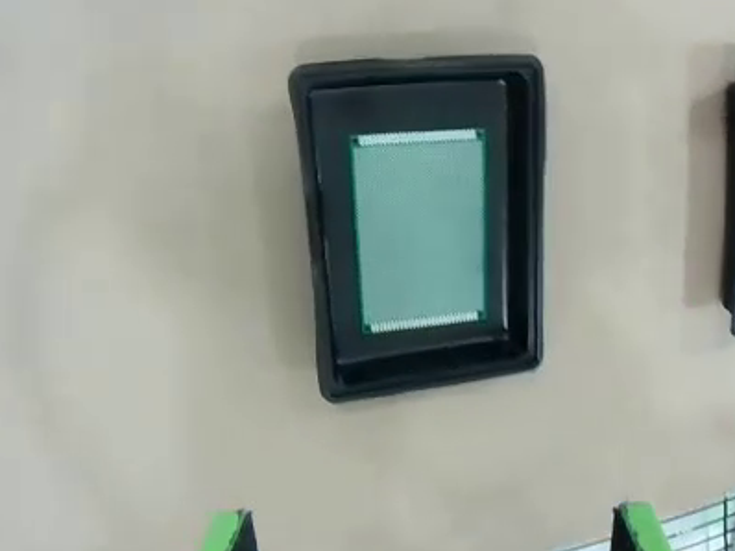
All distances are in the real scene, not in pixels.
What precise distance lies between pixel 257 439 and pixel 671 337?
30.3cm

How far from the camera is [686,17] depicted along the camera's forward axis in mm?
380

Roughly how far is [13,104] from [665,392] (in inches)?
19.11

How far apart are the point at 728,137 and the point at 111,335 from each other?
0.42 meters

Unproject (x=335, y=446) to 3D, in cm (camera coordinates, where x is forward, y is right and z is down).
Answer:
(43.2, -2.3, 11.3)

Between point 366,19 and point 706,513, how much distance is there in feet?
2.30

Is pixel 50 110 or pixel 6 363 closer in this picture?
pixel 50 110

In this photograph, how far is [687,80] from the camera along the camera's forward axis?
39.3 centimetres

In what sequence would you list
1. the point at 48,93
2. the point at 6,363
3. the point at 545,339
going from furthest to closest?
the point at 545,339 → the point at 6,363 → the point at 48,93

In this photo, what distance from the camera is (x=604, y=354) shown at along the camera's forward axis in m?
0.45

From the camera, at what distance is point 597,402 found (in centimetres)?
45.7

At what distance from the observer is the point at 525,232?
0.39 meters

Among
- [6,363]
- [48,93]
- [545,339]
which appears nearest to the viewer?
[48,93]

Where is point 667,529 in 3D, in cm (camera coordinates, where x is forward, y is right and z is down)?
(70.6, 36.0, 30.6)

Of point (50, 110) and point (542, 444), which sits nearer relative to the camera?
point (50, 110)

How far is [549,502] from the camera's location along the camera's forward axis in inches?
18.84

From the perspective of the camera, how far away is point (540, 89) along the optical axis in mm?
352

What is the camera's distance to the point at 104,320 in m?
0.38

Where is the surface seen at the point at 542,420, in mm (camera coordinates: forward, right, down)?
(454, 123, 103)

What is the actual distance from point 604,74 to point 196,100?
0.24 metres

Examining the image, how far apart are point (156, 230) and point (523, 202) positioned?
213 mm

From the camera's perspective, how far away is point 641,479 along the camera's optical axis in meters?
0.49

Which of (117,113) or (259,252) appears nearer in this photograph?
(117,113)
